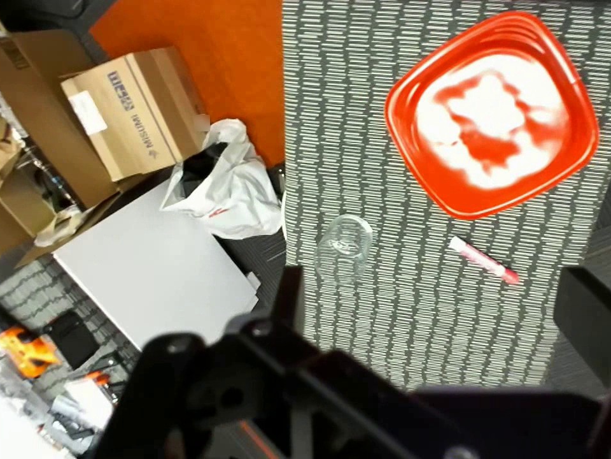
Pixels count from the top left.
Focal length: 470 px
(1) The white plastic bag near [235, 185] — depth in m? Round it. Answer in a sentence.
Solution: Measured from the camera, the white plastic bag near [235, 185] is 1.3 metres away.
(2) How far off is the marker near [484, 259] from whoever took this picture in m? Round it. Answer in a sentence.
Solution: The distance from the camera to the marker near [484, 259] is 0.7 metres.
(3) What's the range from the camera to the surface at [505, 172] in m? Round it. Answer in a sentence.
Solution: In this image, the depth of the surface at [505, 172] is roughly 0.6 metres.
